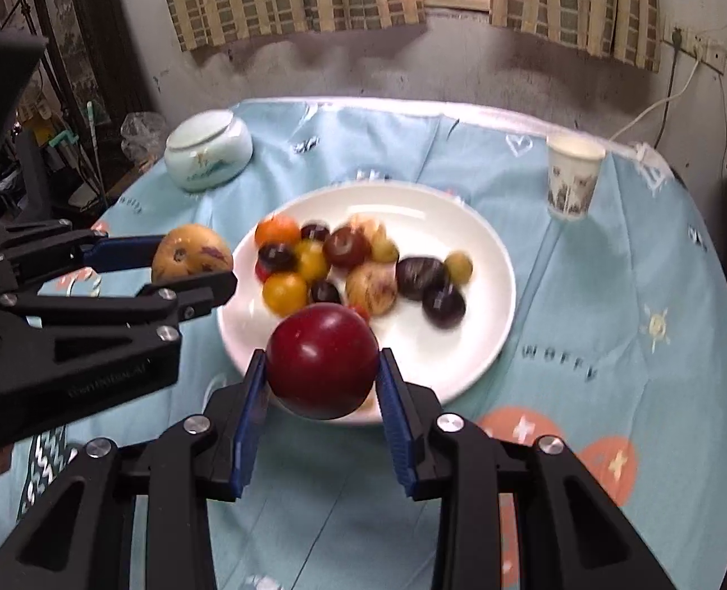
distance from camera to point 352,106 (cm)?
54.4
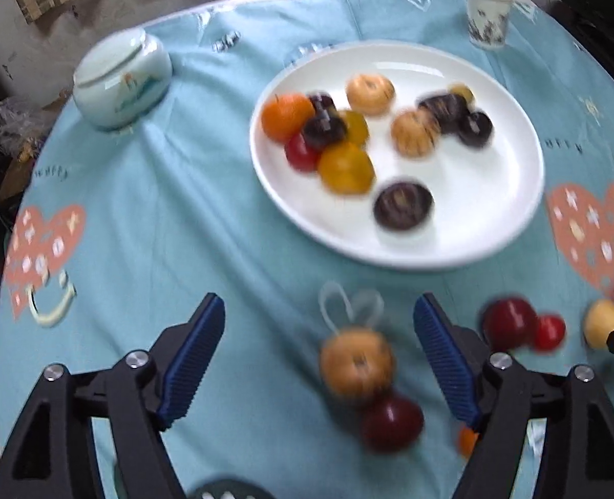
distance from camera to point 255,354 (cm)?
20.5
